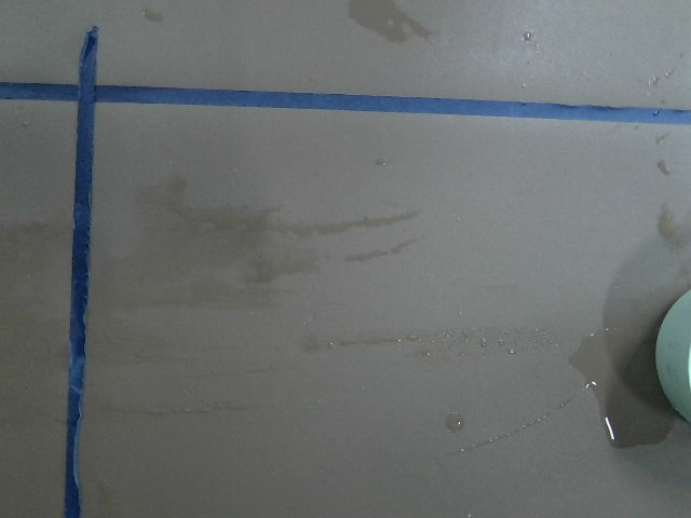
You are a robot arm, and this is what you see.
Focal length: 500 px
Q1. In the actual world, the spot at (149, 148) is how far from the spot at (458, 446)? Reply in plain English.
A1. Close to 0.263 m.

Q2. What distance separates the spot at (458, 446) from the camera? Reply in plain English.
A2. Maybe 0.312 m.

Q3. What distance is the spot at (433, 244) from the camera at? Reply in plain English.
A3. 0.314 m.

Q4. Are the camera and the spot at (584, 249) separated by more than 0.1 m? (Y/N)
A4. Y.

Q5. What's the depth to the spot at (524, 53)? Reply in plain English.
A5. 0.320 m from the camera.

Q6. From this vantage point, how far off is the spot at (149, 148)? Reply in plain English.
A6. 0.303 m, roughly.

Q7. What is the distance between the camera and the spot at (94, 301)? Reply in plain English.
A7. Maybe 0.298 m.

